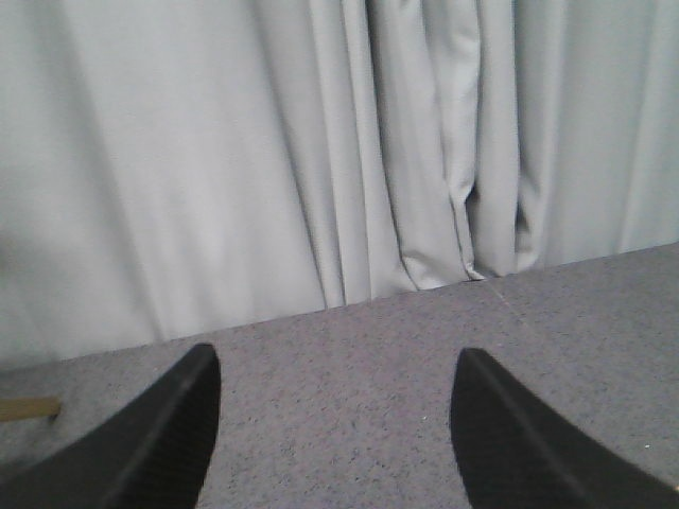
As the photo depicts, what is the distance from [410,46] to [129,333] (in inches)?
17.28

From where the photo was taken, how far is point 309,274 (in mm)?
624

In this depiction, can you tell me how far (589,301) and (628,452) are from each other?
21.5 cm

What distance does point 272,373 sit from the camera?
54.8cm

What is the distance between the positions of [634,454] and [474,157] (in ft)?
1.029

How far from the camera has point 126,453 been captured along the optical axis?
0.232 feet

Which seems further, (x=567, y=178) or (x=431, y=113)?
(x=567, y=178)

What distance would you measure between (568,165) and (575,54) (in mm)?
142

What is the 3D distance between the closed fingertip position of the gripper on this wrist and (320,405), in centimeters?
40.9

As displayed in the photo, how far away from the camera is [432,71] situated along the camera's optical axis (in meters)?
0.526

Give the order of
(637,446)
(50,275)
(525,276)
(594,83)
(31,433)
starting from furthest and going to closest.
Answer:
1. (525,276)
2. (594,83)
3. (50,275)
4. (31,433)
5. (637,446)

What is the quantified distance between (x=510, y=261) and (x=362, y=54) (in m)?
0.329

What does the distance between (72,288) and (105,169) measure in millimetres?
134

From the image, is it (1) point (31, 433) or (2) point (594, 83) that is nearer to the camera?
(1) point (31, 433)

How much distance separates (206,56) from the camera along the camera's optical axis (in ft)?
1.598

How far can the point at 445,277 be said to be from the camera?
665 millimetres

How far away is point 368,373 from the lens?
0.537 meters

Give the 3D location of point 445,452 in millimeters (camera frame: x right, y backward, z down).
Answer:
(88, -445, 185)

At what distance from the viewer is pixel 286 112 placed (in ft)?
1.825

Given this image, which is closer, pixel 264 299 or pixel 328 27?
pixel 328 27

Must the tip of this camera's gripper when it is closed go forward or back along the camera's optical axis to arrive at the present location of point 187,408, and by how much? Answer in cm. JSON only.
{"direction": "back", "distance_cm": 2.9}

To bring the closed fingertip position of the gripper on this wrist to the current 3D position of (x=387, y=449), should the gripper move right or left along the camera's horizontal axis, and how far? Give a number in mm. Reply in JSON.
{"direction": "right", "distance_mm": 41}

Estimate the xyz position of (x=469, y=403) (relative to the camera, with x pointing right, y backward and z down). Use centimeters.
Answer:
(2.5, -10.2, 3.3)

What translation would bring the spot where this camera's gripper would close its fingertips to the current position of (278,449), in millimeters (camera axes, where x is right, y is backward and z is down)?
(-54, -346, 157)

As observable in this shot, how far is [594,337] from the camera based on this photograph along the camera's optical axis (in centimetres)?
55.8

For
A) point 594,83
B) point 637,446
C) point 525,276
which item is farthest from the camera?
point 525,276

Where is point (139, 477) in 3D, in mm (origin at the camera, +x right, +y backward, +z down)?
(-25, -67, 31)
